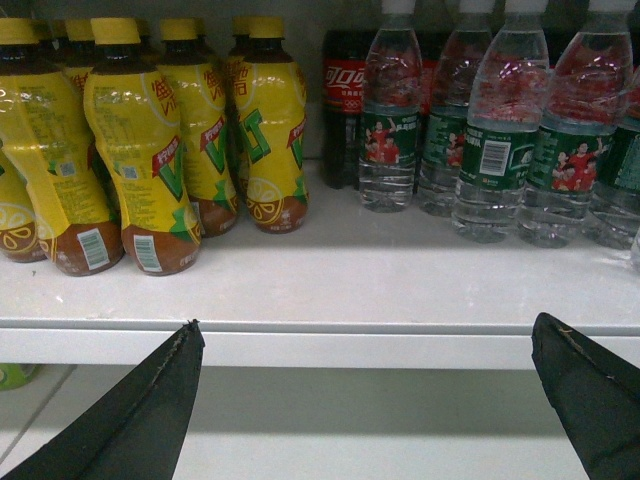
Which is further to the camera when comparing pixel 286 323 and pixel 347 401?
pixel 347 401

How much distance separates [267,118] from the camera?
36.3 cm

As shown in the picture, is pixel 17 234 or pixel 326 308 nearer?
pixel 326 308

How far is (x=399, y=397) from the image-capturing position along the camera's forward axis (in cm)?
55.2

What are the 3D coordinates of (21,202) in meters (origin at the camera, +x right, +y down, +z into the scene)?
(-0.275, -0.041, 0.357)

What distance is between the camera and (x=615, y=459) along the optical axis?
0.076 m

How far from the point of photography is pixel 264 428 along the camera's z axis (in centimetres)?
51.1

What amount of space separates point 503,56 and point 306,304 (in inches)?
10.64

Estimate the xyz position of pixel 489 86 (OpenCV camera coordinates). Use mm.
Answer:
(142, -143, 349)

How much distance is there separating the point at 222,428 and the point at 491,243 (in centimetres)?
39.9

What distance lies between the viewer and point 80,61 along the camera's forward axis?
0.327 meters

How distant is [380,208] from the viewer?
0.477 meters

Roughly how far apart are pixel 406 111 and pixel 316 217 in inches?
6.02

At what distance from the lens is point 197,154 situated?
14.75 inches

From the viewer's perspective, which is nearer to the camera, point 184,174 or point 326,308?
point 326,308

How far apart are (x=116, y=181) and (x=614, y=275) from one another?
1.453 feet

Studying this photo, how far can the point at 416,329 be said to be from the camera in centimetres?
31.2

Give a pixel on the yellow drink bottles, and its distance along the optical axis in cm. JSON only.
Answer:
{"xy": [151, 150], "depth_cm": 30.4}
